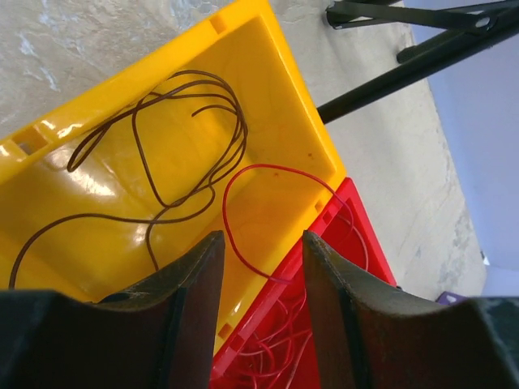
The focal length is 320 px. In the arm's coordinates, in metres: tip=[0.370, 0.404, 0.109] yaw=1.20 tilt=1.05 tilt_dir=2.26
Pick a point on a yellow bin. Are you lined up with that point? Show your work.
Yellow bin: pixel (87, 258)
Where the gripper would land if it went straight down: (180, 224)
Error right in the image ≈ -0.056 m
Error up in the image ≈ -0.016 m
Image right, in the arm's axes = (cos(yaw), sin(yaw)) = (cos(1.20), sin(1.20)) = (0.362, 0.932)
Image up, in the arm's axes = (-sin(yaw), cos(yaw)) = (-0.932, 0.362)
Move = error right × image right + error up × image up = -0.056 × (0.362, 0.932) + (-0.016) × (-0.932, 0.362) = (-0.005, -0.058) m
Goal = tip + move = (0.370, 0.404) + (-0.005, -0.058) = (0.365, 0.346) m
Length of the move = √((-0.005)² + (-0.058)²) = 0.058 m
Lined up (within 0.02 m)? 0.058 ≥ 0.02, so no
